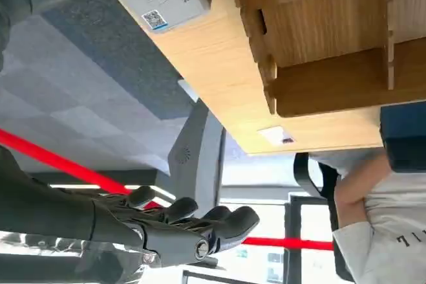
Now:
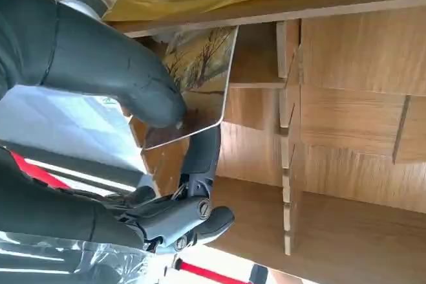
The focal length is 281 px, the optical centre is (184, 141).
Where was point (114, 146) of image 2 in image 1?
[125, 149]
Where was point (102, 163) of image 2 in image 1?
[116, 170]
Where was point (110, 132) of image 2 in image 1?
[119, 135]
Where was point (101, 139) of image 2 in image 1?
[111, 145]
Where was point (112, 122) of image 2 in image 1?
[119, 124]
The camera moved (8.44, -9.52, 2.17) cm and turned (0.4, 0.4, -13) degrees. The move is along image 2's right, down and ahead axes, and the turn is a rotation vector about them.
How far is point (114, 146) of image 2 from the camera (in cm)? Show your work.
In image 1: (125, 149)
Lens distortion: small
Without the rotation = (125, 149) rotated by (-0.4, -0.4, 13) degrees = (122, 137)
Disparity in y = 137 - 146 = -9 px, too small to triangulate
Depth: about 287.2 cm
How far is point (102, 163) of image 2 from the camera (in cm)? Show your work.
In image 1: (116, 170)
Lens distortion: small
Without the rotation = (116, 170) rotated by (-0.4, -0.4, 13) degrees = (109, 156)
Disparity in x = 109 - 102 = 7 px, too small to triangulate
Depth: about 354.8 cm
